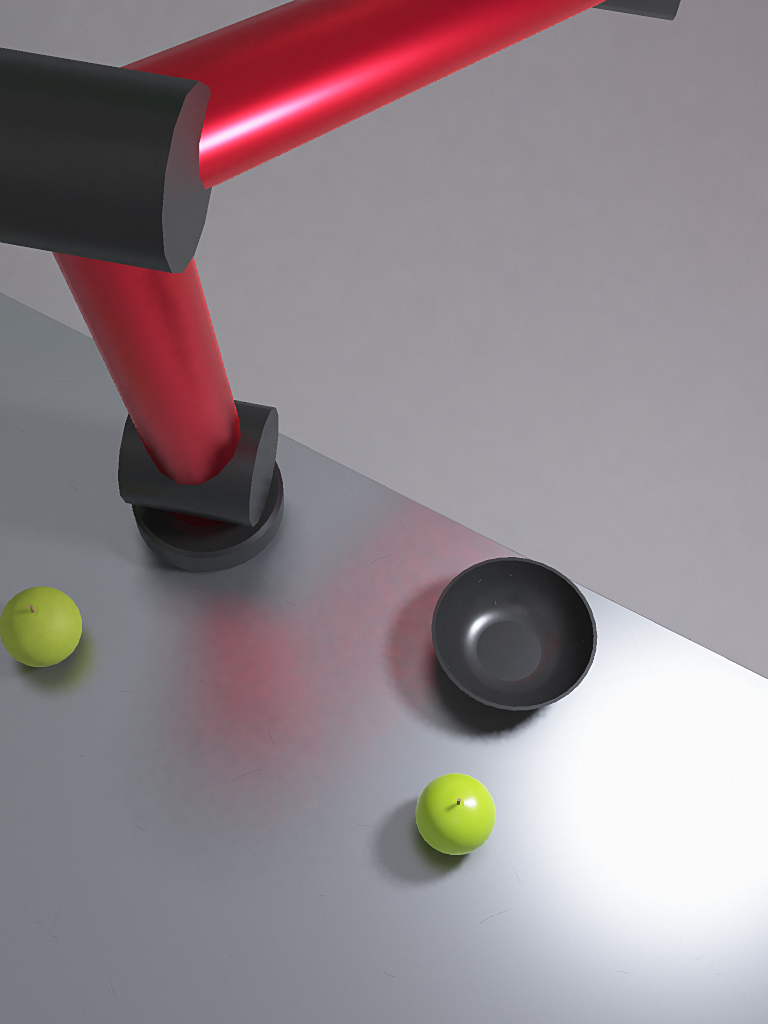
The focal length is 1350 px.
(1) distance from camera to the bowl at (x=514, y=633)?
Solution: 1168 mm
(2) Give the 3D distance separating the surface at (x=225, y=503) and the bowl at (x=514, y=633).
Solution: 274 mm
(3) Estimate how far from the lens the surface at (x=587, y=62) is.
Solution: 2513 mm
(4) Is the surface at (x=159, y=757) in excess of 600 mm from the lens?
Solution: yes
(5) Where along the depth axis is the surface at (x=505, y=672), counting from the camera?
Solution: 1150 mm
